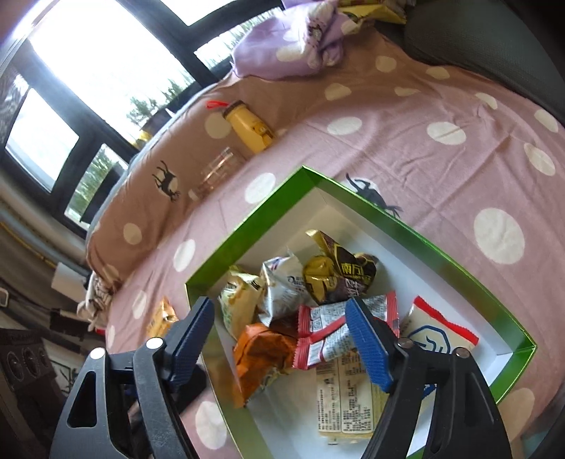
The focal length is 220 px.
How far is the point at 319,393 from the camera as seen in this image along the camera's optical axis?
0.151 meters

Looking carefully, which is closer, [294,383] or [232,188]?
[294,383]

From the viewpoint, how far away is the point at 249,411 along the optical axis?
150 millimetres

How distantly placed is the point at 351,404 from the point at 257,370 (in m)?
0.082

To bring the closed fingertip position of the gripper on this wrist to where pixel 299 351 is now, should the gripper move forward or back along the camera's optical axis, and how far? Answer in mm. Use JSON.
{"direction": "forward", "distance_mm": 24}

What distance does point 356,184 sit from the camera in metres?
0.267

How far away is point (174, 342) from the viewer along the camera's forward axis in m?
0.075

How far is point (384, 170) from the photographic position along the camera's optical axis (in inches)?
10.02

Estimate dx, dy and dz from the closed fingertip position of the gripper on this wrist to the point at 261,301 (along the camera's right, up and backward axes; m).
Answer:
(-0.020, -0.022, -0.078)

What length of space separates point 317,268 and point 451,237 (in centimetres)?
14.3

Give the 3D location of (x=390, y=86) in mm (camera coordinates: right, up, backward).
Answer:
(251, 357, -359)

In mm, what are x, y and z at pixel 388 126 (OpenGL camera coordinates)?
(177, 191, -293)

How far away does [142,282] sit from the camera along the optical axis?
0.472m

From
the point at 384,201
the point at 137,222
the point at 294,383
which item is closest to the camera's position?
the point at 294,383

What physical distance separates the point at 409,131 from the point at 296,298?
0.982ft

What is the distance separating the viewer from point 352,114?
36.1 cm

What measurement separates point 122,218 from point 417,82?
2.797 feet

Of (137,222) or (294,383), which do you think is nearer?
(294,383)

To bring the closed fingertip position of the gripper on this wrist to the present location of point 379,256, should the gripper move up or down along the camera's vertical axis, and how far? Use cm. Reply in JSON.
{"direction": "up", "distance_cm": 2.2}

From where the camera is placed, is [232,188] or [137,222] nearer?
[232,188]

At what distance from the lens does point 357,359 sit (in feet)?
0.472

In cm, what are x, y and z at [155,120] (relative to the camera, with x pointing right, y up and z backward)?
(-70.0, 67.6, -93.0)

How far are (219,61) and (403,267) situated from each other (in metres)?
1.275

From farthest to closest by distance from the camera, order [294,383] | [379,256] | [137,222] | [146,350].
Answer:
[137,222] > [379,256] > [294,383] > [146,350]

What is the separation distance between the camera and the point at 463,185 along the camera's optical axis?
0.182 metres

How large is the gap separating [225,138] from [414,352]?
0.541 metres

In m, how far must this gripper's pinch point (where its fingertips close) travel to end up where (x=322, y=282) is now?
0.056
